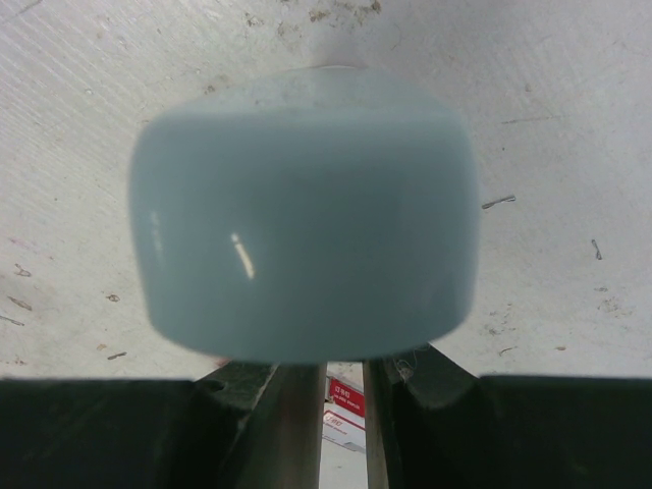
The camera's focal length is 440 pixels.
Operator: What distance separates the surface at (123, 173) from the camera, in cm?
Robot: Roughly 16 centimeters from the viewpoint.
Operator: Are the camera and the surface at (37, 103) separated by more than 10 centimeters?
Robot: Yes
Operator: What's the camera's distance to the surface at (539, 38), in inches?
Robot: Around 5 inches.
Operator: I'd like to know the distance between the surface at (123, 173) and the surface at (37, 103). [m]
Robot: My estimate is 0.03 meters.
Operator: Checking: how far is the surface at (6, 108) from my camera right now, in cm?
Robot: Around 15 centimeters.
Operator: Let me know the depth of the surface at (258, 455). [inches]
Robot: I'd say 2 inches.
